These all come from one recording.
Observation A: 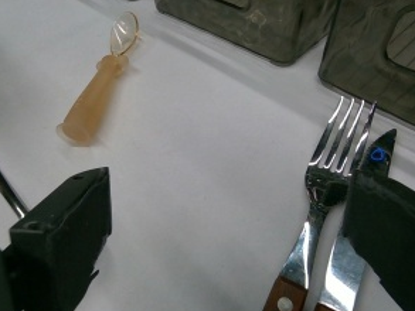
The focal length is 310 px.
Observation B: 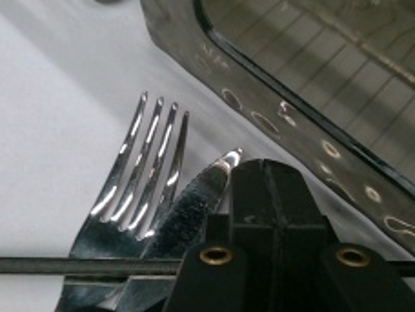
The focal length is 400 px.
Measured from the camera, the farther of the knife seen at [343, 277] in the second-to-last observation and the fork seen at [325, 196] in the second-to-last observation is the fork.
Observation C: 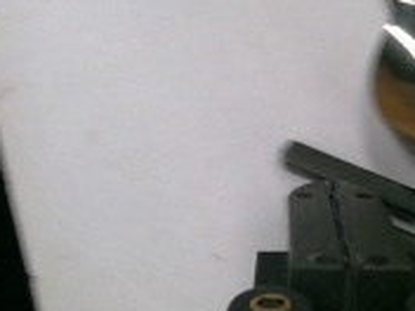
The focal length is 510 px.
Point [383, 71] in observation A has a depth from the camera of 170 millimeters.
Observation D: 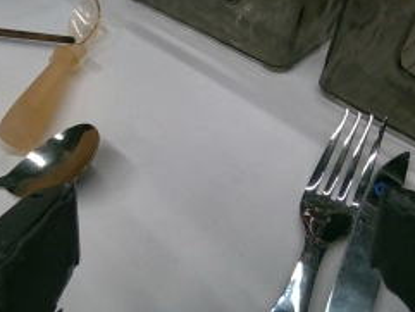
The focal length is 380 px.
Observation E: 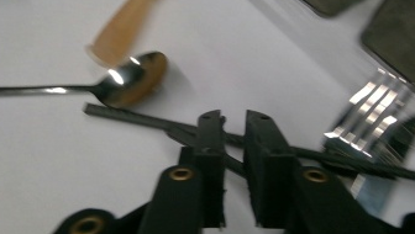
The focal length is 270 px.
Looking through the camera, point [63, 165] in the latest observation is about 142 millimeters away.
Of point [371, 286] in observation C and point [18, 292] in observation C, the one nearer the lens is point [371, 286] in observation C.
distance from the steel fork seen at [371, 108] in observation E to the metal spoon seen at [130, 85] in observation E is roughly 134 millimeters
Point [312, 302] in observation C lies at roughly 68 millimeters from the camera.
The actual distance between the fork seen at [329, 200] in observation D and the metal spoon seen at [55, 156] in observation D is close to 119 millimeters.
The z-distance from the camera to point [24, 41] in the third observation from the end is 150 millimeters.
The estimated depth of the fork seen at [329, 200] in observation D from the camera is 162 millimeters.
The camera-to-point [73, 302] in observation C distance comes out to 118 millimeters.
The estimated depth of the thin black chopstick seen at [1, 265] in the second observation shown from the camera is 123 millimeters.
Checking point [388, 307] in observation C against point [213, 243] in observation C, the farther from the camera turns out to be point [213, 243] in observation C.
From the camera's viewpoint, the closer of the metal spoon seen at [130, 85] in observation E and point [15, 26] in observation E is the metal spoon seen at [130, 85] in observation E.
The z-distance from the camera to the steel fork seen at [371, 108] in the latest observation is 150 millimeters.
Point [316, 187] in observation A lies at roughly 157 millimeters from the camera.
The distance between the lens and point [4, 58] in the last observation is 178 millimeters.
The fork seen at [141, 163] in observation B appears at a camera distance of 133 millimeters.
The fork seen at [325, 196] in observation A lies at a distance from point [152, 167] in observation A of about 94 millimeters.
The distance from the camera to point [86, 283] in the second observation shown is 118 millimeters.
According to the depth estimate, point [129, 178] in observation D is 172 millimeters from the camera.
